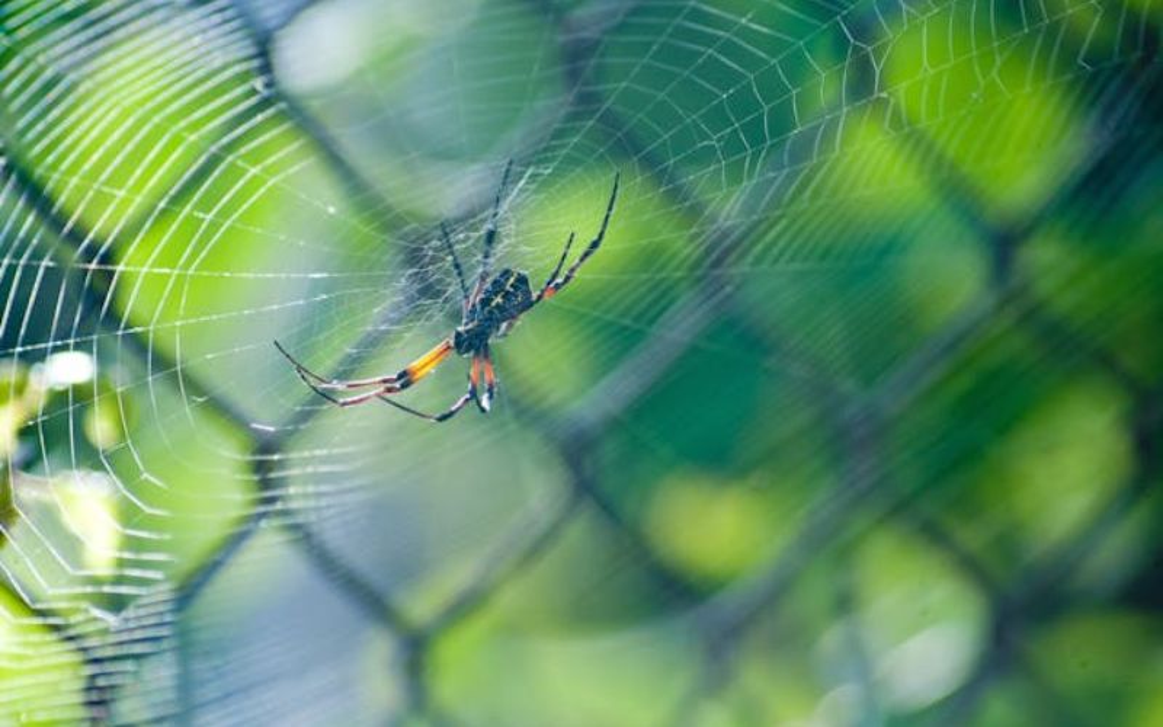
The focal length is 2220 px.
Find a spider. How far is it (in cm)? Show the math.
Location: (473, 329)
Opposite edges: (336, 404), (618, 178)
Size in the image = √((618 − 336)² + (404 − 178)²) = 361 px
Real size ≈ 6.0 cm
Distance from the camera = focal length × real size ÷ size in the image = 2220 × 6.0 ÷ 361 = 36.9 cm
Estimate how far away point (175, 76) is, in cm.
30.7
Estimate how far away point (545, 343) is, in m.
0.352
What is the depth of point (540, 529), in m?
0.336
